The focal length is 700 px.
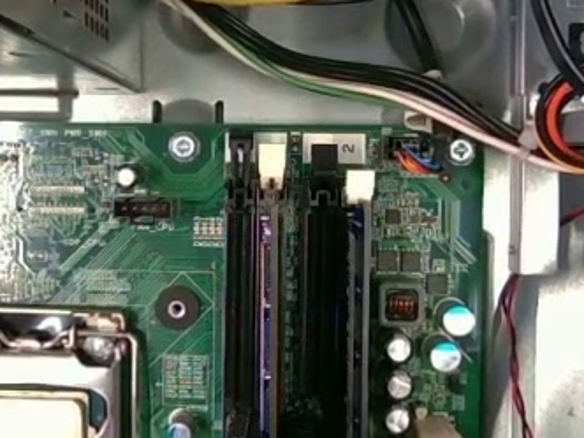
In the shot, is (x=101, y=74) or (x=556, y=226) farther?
(x=556, y=226)

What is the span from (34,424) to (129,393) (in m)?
0.03

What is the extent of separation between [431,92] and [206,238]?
0.228 ft

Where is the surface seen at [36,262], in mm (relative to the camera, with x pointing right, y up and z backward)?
(-69, -12, -185)

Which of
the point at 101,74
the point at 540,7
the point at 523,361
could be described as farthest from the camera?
the point at 523,361

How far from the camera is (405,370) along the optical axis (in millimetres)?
181

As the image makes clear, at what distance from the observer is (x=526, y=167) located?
0.628ft

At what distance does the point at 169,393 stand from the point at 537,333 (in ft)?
0.34

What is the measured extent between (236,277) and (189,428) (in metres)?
0.05

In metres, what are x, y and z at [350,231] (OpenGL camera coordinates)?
(0.014, -0.003, -0.175)

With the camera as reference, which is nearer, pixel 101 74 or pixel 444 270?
pixel 101 74

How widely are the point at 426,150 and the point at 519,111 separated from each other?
0.03 meters

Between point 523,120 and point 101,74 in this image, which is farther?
point 523,120

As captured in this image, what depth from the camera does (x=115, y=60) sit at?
15.9 cm

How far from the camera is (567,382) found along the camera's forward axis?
20.7 centimetres

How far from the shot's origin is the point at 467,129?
0.18m

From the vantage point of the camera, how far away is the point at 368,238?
0.17 meters

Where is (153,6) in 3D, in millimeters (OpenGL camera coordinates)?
(-38, 59, -188)

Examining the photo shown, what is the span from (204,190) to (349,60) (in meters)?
0.05

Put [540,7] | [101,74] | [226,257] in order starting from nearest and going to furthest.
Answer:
[540,7] → [101,74] → [226,257]

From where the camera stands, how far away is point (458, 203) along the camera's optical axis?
187mm

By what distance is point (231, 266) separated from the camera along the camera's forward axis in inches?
6.83

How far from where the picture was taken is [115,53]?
0.16m
